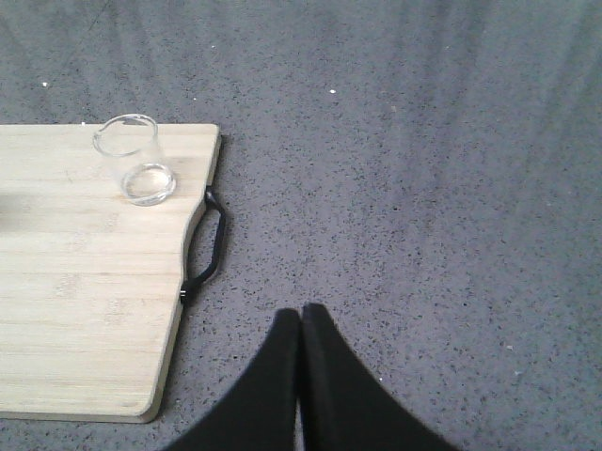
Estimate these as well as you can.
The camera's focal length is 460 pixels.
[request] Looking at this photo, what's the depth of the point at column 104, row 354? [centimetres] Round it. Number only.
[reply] 30
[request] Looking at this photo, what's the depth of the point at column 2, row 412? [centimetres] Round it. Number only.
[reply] 28
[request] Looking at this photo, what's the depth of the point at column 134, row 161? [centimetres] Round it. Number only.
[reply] 36
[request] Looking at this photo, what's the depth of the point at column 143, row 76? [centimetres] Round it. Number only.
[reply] 55
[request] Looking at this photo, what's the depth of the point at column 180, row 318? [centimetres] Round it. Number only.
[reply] 33
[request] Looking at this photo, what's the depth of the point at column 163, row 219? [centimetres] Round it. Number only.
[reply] 38
